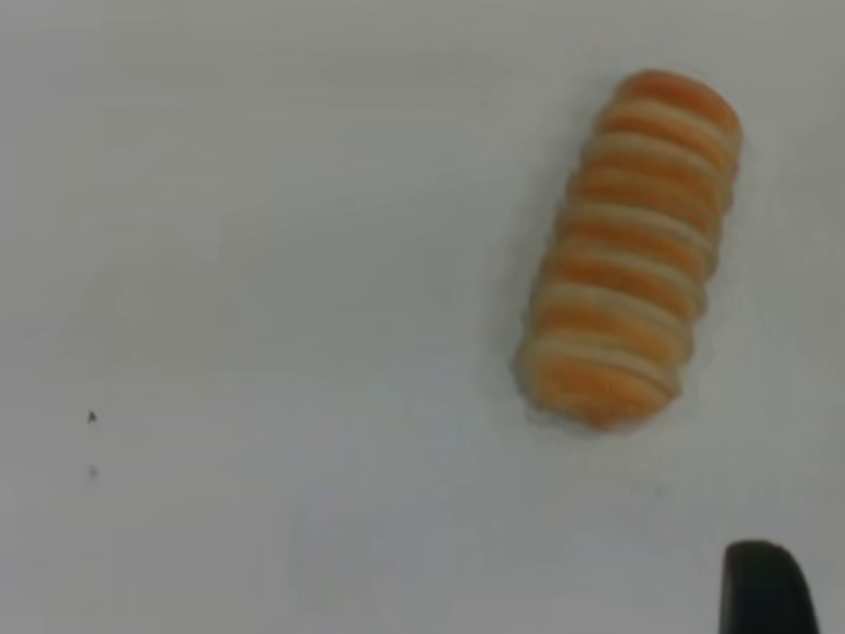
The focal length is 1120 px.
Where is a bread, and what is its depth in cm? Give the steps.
Pixel: (629, 262)
Endpoints: (555, 226), (709, 273)
Apparent size = √((709 - 555)² + (273 - 226)²) = 161 px
Actual size ≈ 6.1 cm
Depth = focal length × actual size / apparent size = 1120 × 6.1 / 161 = 42.4 cm
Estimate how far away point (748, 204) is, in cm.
47.0
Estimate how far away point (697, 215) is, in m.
0.423
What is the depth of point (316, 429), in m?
0.414
